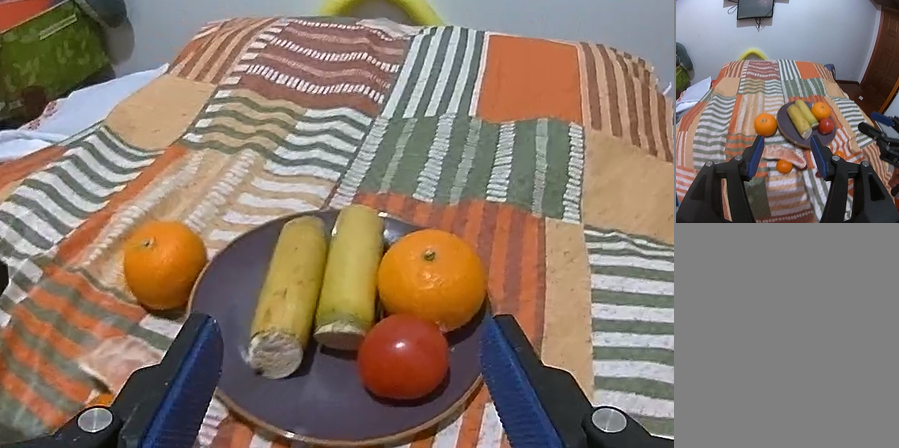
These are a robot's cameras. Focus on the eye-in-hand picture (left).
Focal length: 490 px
| deeper of the dark plate at (332, 412) and the green bin at (26, 55) | green bin |
| the tomato at (404, 357) aperture needed (centimetres) | 5 |
| the tomato at (404, 357) z distance from camera (centimetres) | 24 |
